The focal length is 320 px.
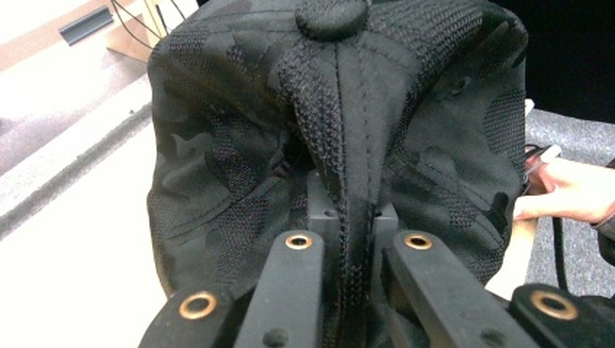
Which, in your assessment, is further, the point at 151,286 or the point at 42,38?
the point at 42,38

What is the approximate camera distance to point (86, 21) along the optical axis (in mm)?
1257

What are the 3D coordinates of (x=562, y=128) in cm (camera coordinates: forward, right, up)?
(123.1, 100.3, 18.2)

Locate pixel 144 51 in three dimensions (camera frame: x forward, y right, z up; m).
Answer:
(1.706, -0.891, 0.670)

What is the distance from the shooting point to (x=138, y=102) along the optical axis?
1586 mm

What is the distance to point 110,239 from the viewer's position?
1.391 ft

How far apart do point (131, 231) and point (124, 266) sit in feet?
0.164

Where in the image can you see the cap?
(240, 145)

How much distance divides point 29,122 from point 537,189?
2.009m

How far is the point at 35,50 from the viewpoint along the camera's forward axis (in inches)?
45.97

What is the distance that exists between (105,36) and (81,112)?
1.821 ft

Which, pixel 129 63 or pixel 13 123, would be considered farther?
pixel 129 63

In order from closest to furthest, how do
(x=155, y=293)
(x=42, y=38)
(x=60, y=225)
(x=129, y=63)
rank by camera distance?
(x=155, y=293)
(x=60, y=225)
(x=42, y=38)
(x=129, y=63)

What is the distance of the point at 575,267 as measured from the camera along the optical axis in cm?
95.8

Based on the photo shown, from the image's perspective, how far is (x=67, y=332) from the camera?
0.356 meters

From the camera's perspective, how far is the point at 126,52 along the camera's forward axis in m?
1.821

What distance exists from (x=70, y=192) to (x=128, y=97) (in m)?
1.331

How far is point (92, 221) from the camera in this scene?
44.4cm
